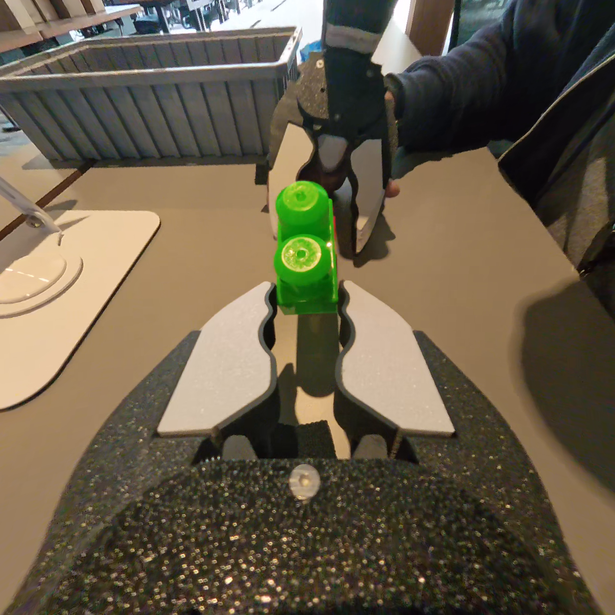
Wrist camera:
Q: How far away from the viewer does the white board at [83, 282] sit? [inches] Roughly is fine.
A: About 9in.
Q: How far away from the viewer does the grey table at [449, 282] sit? [inches] Roughly is fine.
A: About 9in.
Q: How far away from the viewer does pixel [159, 303] sit? [inches] Roughly is fine.
A: About 9in.
Q: How far away from the viewer does pixel [554, 181] sit? [inches] Roughly is fine.
A: About 10in.
Q: How far away from the viewer does pixel [389, 113] sit? [inches] Roughly is fine.
A: About 8in.
Q: How far away from the viewer does pixel [556, 512] sit? [inches] Roughly is fine.
A: About 5in.
